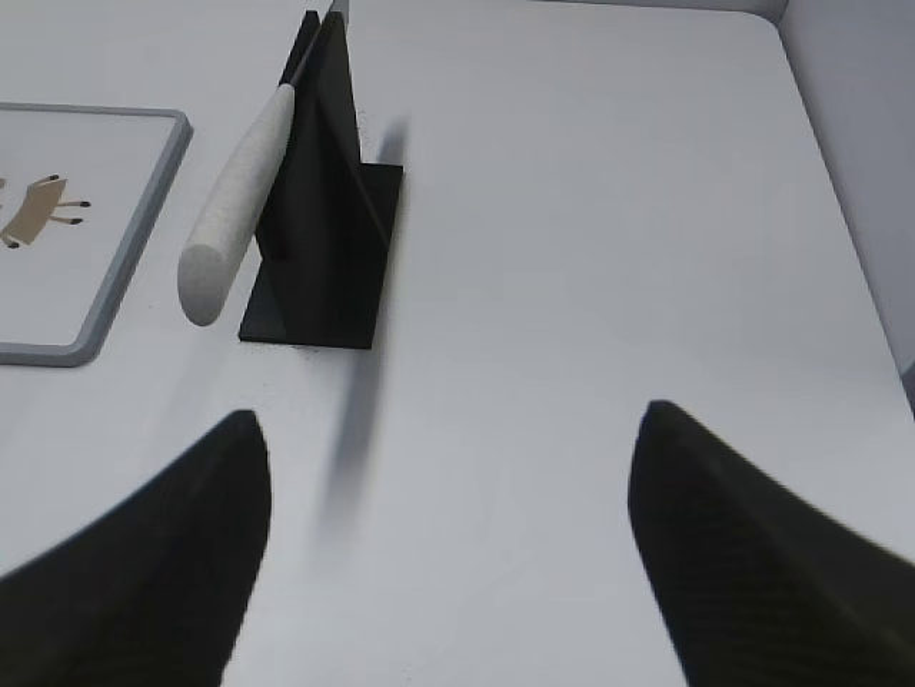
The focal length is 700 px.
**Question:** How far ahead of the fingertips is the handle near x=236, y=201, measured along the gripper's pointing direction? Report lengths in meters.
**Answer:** 0.179 m

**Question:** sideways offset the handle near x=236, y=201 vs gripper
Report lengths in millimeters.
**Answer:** 84 mm to the left

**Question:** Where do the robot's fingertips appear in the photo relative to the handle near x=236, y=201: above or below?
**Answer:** below

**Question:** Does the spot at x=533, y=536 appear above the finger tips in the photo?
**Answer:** no

